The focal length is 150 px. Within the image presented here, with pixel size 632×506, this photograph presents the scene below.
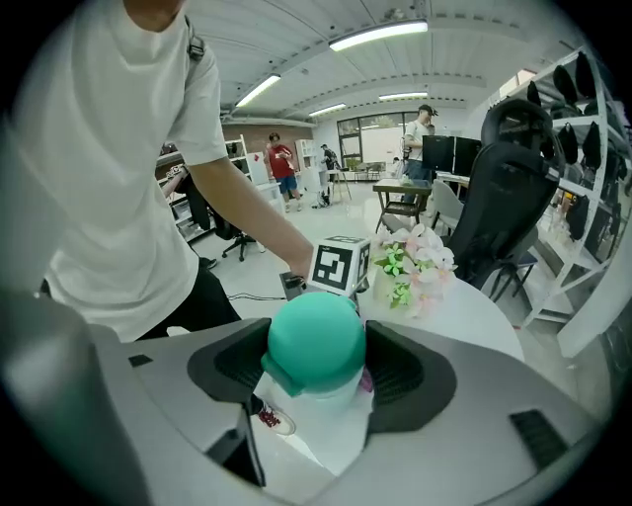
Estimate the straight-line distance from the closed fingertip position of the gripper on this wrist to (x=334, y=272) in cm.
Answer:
8.5

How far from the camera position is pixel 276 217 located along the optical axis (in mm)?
227

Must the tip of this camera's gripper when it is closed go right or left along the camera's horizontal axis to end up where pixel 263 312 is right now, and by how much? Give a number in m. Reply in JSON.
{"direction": "left", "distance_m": 0.528}

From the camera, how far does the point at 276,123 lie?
4.322 m

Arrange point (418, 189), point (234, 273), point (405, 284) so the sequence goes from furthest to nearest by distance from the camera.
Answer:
point (234, 273), point (418, 189), point (405, 284)

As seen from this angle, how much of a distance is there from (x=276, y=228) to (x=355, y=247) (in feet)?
0.406

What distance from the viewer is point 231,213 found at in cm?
20.8

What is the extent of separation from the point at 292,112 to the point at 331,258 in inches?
243.97

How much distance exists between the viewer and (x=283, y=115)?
4325mm

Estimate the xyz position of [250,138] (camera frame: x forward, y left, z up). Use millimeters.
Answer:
(4099, 2223, 3623)

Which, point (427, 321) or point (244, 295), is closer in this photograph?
point (427, 321)

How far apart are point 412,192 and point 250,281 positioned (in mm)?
2105

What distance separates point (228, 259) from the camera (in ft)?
7.341

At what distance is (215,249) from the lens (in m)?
2.605

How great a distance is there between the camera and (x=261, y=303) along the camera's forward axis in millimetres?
1463

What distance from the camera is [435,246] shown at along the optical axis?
0.208 m

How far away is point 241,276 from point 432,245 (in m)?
2.073

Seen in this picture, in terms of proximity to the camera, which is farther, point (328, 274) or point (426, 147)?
point (426, 147)

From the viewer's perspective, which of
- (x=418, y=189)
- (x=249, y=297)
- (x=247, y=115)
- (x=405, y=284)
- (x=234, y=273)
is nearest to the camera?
(x=405, y=284)

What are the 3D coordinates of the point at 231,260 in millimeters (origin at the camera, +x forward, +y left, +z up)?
(2194, 1363, -198)

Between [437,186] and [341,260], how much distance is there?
135.6cm

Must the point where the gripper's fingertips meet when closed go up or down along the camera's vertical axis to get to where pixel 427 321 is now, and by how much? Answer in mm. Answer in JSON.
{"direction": "down", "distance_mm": 109}

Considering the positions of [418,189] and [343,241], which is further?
[418,189]

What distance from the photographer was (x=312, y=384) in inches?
2.36

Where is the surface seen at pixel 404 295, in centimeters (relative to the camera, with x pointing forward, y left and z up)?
(22.2, -14.4, -7.8)

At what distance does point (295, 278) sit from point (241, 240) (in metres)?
2.322

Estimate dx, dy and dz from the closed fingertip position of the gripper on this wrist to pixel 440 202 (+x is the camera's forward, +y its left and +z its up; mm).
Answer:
(915, -1042, 437)
